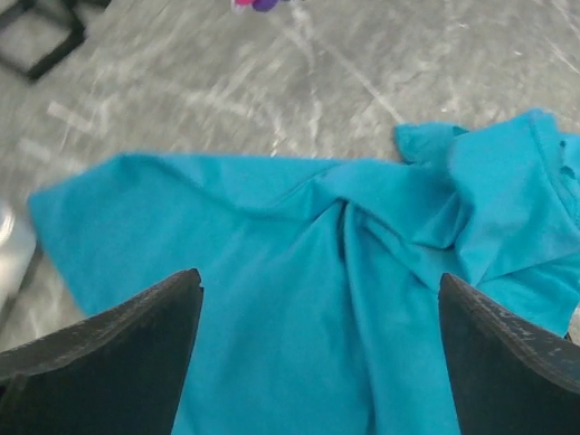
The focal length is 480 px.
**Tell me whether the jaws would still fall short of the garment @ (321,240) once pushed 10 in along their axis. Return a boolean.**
False

